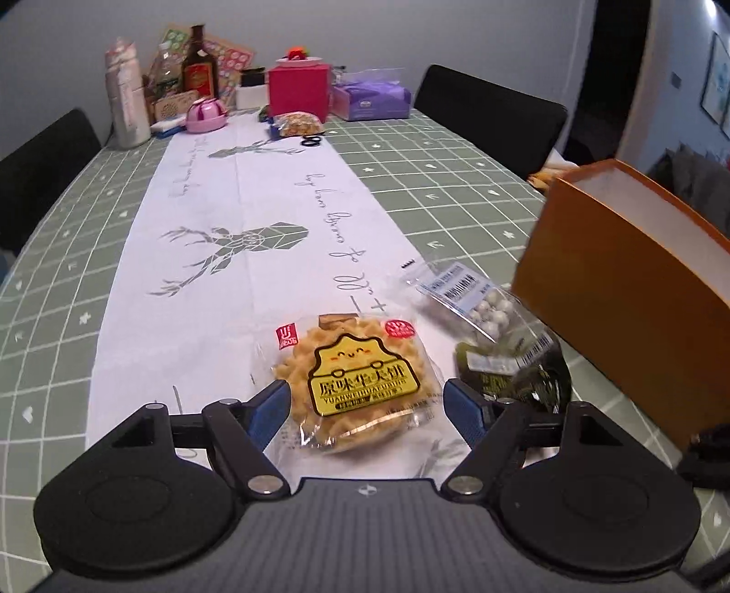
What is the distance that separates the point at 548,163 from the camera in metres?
0.862

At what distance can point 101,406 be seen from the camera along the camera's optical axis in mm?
178

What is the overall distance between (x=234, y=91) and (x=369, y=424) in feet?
3.004

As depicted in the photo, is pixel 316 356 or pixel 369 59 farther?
pixel 369 59

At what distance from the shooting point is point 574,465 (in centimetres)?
5.9

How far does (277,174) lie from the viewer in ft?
1.403

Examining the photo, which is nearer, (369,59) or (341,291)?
(341,291)

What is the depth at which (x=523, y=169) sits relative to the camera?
60.1 cm

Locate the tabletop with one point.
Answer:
[68, 255]

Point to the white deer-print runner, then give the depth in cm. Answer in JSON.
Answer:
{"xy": [219, 227], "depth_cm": 33.0}

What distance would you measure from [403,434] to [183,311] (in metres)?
0.192

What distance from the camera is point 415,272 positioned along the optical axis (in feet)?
0.960

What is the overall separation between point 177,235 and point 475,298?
302mm

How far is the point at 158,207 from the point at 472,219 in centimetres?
38.7

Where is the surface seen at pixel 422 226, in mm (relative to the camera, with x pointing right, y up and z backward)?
(58, 84, -353)

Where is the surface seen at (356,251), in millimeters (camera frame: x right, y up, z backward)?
(-10, 50, -312)

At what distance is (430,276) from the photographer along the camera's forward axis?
289 mm

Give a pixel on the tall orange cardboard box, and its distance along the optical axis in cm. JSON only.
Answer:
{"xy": [625, 297], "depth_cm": 19.1}

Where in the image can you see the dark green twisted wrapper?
(515, 370)

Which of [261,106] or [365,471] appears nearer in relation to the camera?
[365,471]

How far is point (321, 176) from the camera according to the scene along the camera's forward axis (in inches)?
16.76
